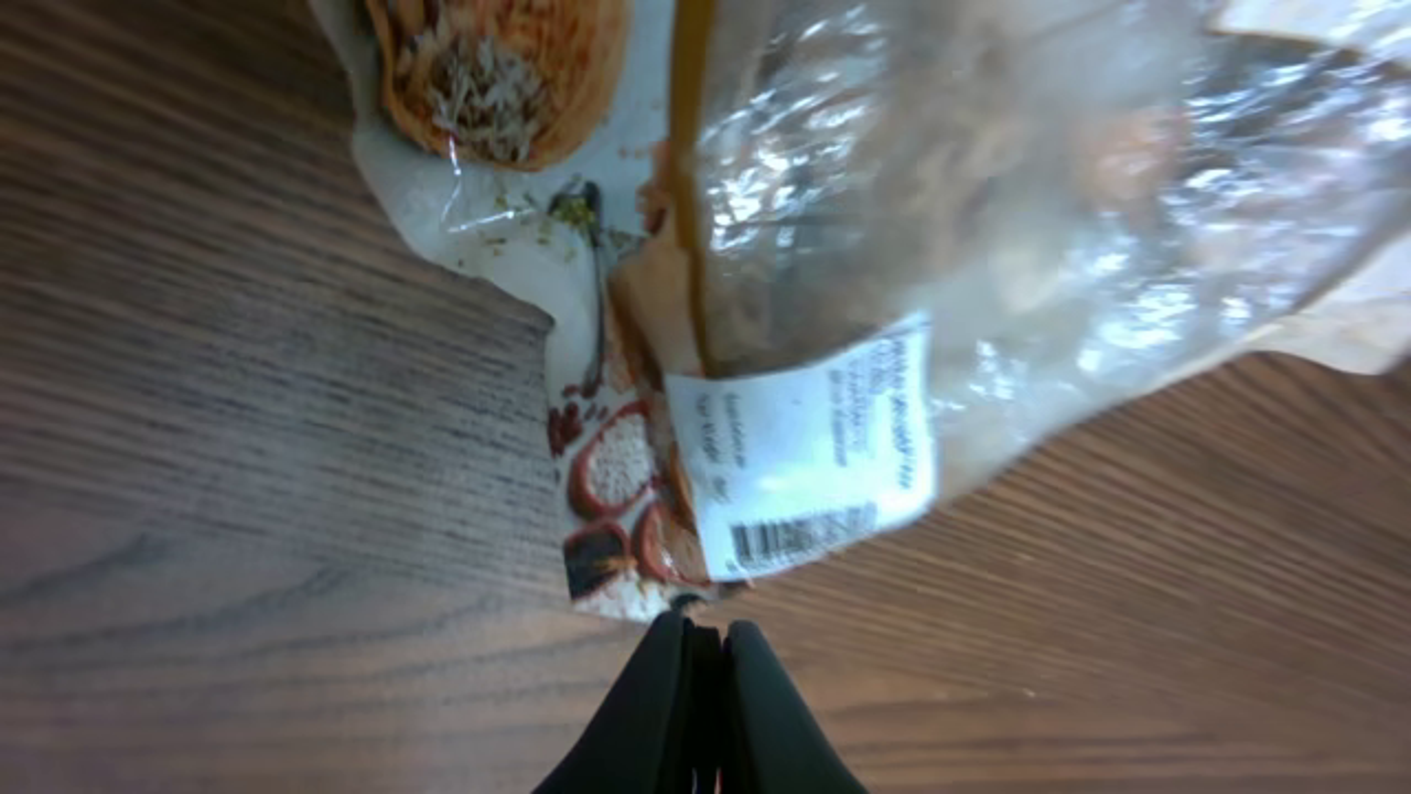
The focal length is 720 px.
<question>Set the gripper width for the white barcode label seen at column 805, row 442: how wide is it? Answer in a sentence.</question>
<answer>The white barcode label seen at column 805, row 442 is roughly 1.5 inches across.</answer>
